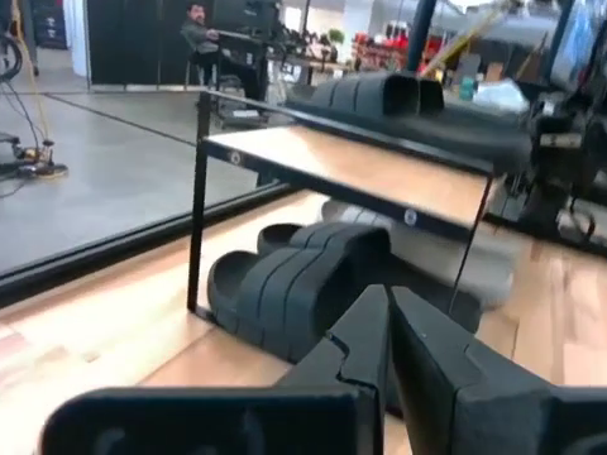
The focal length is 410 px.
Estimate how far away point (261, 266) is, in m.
0.348
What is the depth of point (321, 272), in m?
0.337
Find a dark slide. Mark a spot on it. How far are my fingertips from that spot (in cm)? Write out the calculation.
Where the fingertips would meet: pixel (389, 303), depth ≈ 11.0 cm
Dark slide: pixel (414, 106), depth ≈ 44.2 cm
Ahead = object depth - fingertip depth = 44.2 - 11.0 = 33.2 cm
Right of the fingertips ≈ 5.8 cm
Down from the fingertips ≈ -15.4 cm
Total distance = sqrt(ahead^2 + right^2 + down^2) = sqrt(33.2^2 + 5.8^2 + (-15.4)^2) = 37.1 cm
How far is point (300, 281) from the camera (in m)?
0.329
